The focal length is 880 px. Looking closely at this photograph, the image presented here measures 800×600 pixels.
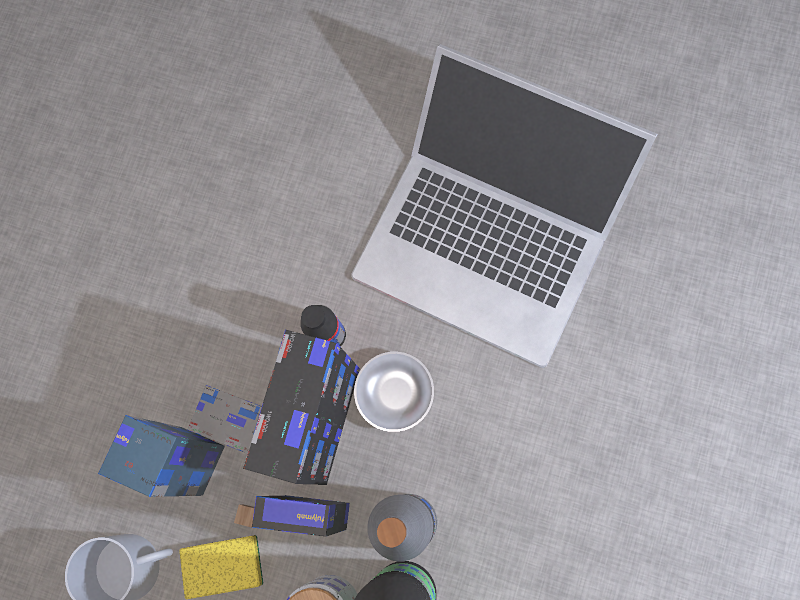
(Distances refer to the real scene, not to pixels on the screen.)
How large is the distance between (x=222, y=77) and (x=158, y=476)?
0.650 m

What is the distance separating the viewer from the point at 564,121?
3.828 feet

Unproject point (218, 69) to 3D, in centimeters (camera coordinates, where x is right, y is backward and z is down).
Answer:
(-28.4, -138.2, -36.0)

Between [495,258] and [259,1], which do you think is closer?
[495,258]

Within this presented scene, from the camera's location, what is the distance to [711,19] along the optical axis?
1.338 m

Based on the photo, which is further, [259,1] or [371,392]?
[259,1]

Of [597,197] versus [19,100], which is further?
[19,100]

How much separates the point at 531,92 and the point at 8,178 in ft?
2.663

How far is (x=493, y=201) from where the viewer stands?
4.232 ft

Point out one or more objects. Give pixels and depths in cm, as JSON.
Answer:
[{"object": "box", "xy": [303, 411], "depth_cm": 103.0}]

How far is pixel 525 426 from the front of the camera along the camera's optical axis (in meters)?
1.232

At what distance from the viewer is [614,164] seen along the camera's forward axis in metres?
1.177

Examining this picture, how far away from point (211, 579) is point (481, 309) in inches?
20.63

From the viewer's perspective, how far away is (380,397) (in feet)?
4.105

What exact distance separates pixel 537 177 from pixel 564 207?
0.059 metres

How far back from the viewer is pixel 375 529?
100.8 cm

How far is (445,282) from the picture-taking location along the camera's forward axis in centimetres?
127.1

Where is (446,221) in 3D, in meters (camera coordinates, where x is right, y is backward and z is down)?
(0.068, -1.289, -0.114)
